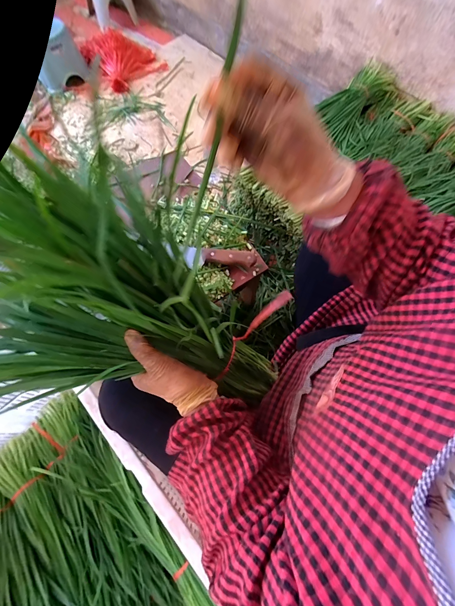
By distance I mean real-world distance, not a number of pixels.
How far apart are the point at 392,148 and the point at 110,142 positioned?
1036 mm

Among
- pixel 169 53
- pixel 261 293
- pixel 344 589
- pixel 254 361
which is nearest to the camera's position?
pixel 344 589

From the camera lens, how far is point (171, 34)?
1.336 metres

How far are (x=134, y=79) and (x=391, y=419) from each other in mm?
1526

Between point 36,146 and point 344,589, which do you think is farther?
point 36,146

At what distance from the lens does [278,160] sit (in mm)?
235

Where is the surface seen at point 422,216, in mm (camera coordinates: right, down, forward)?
(206, -92, 288)

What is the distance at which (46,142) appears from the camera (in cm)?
107.7

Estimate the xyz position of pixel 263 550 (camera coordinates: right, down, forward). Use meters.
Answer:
(0.033, 0.224, 0.247)

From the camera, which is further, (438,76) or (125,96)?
(125,96)

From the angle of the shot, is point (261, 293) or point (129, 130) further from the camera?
point (129, 130)

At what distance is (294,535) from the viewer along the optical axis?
21.1 centimetres

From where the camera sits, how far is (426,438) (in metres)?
0.186

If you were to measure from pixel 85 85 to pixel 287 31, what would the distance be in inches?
33.82

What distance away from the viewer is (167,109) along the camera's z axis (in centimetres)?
115.6

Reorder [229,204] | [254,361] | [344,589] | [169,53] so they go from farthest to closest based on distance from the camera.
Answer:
[169,53], [229,204], [254,361], [344,589]

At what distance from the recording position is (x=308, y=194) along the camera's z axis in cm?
25.5

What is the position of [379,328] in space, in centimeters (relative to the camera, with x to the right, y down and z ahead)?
(17.3, 2.9, 31.1)

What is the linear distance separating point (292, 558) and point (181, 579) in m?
0.462

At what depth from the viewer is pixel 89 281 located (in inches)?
9.78

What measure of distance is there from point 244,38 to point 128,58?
50.3 centimetres

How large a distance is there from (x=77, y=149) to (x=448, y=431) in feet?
4.449

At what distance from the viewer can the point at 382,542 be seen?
6.64 inches
